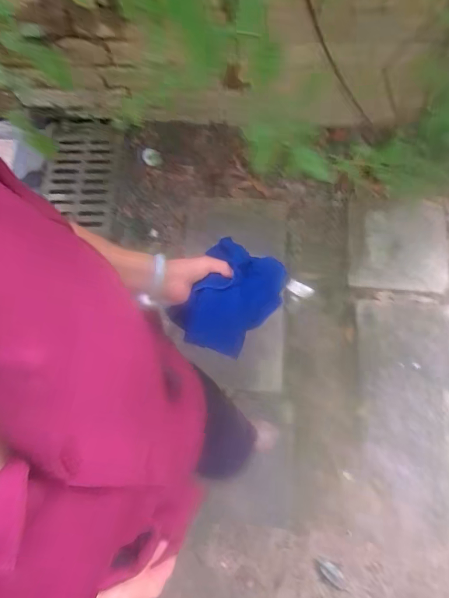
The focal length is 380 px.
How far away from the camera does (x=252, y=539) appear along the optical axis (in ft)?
3.858

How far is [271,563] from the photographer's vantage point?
113.5 cm

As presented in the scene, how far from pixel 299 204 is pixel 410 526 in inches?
46.32

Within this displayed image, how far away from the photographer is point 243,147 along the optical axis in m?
1.684

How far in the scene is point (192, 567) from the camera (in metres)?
1.147

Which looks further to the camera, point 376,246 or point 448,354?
point 376,246

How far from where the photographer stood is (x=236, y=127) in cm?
166.5

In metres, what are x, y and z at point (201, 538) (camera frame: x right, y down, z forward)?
(-0.072, 0.775, 1.194)

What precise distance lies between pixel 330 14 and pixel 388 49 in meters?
0.224

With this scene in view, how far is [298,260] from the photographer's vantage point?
1.450 m

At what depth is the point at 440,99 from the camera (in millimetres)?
1325

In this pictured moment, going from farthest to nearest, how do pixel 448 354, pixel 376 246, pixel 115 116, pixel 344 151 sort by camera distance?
pixel 115 116
pixel 344 151
pixel 376 246
pixel 448 354

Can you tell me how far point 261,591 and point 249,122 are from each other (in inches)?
67.64

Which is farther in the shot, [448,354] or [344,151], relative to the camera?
[344,151]

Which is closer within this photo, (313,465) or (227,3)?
(313,465)

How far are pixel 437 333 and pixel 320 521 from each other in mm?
747

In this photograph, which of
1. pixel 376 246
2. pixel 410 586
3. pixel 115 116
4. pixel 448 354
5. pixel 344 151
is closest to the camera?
pixel 410 586

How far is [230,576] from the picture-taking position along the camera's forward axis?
1.131 metres

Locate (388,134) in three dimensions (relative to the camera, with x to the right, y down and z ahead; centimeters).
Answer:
(62.8, -62.6, 145.0)

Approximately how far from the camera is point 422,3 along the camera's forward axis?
1.155 metres

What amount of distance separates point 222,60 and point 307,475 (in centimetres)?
152.5

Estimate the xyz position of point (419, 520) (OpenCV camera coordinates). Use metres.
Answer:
(0.606, 0.689, 1.113)

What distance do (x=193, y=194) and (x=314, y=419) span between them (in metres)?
1.000
